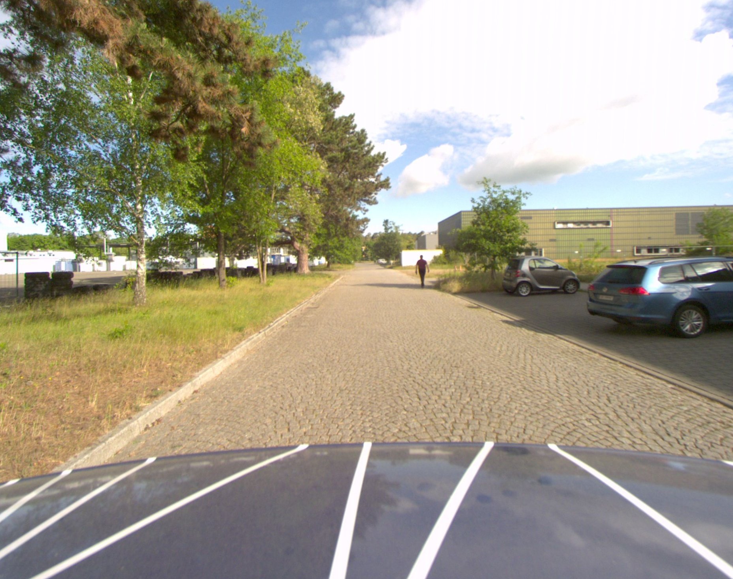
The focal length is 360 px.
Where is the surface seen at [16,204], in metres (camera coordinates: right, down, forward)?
(-8.23, -2.01, 8.40)

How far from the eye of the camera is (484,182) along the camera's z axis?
18.0 metres

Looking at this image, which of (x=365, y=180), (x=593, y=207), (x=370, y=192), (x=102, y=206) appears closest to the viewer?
(x=102, y=206)

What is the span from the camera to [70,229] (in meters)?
9.80

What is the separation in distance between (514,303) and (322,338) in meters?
8.08

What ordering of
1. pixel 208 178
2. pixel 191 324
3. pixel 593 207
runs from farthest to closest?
pixel 593 207 > pixel 208 178 > pixel 191 324

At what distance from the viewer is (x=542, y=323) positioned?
9.38m

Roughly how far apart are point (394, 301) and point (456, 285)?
4588 millimetres

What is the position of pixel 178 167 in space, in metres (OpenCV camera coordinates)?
(-3.04, -1.99, 5.71)

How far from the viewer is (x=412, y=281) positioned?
25.2 metres

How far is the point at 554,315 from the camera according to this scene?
10.2 meters

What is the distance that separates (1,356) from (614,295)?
10.3m

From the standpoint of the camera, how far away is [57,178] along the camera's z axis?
373 inches

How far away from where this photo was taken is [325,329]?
29.4ft

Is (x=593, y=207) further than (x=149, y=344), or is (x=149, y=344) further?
(x=593, y=207)

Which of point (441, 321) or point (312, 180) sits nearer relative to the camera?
point (441, 321)

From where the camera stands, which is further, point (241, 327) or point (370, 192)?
point (370, 192)

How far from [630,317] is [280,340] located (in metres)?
7.00

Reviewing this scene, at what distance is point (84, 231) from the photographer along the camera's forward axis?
950 cm

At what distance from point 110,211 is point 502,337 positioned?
484 inches

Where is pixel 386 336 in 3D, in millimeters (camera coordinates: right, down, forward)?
(426, 989, 7830)

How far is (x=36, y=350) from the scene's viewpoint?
5.68 metres

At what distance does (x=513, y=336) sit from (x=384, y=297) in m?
8.06
